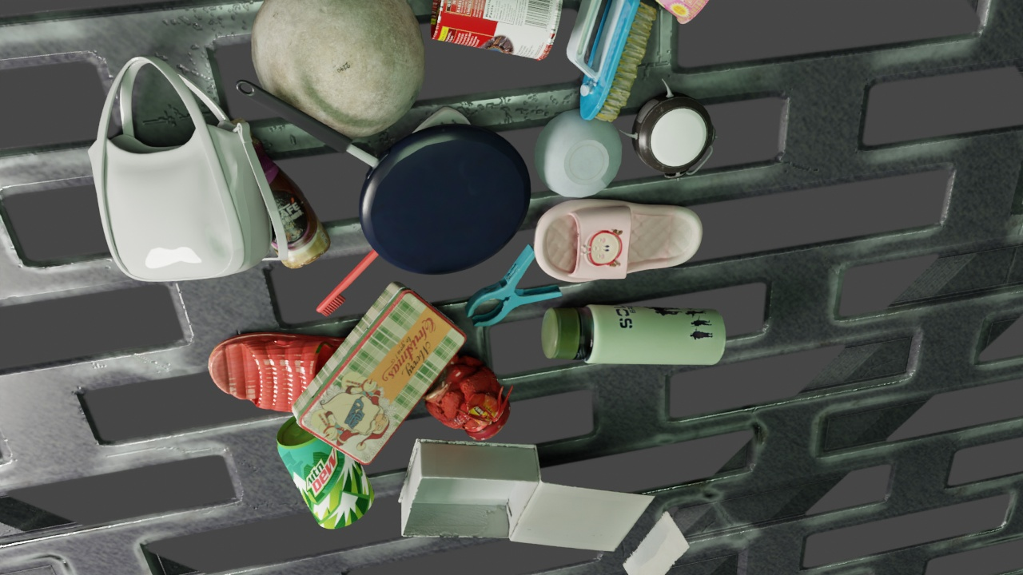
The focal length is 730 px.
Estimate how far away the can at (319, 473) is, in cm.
94.9
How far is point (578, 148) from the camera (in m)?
0.832
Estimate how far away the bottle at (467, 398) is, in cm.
93.5
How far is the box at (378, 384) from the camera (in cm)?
88.3
